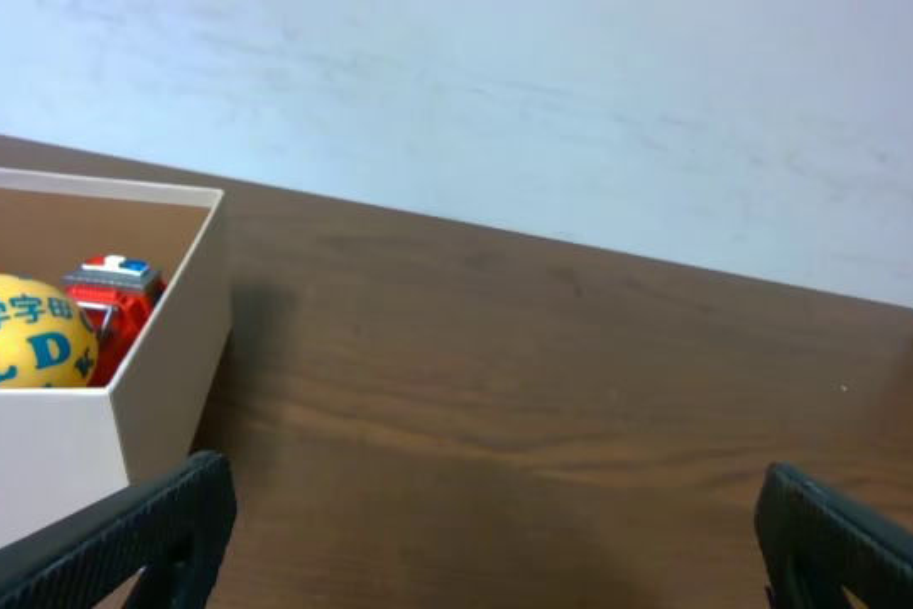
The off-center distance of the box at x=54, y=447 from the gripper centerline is 15.1 cm left.
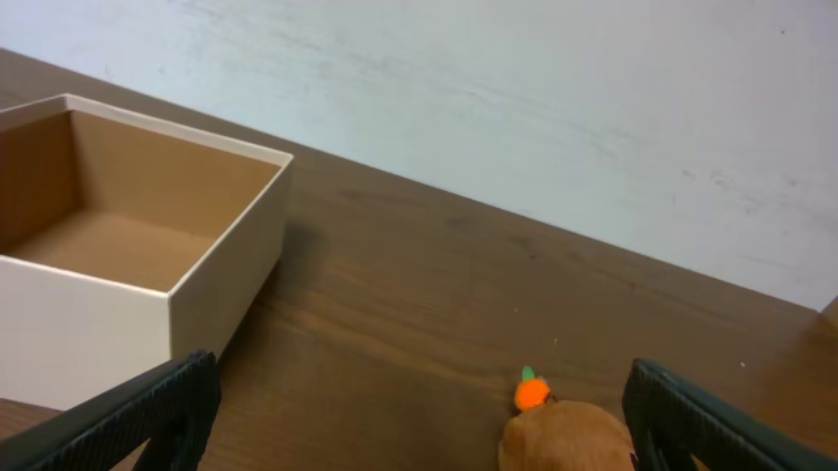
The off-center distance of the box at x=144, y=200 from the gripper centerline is 23.5 cm left.
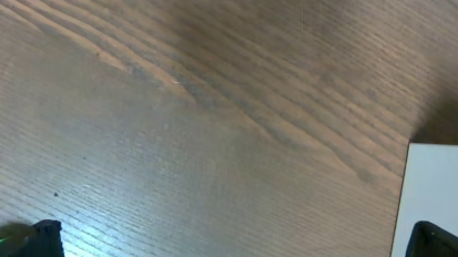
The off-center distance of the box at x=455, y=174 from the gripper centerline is 17.5 cm right.
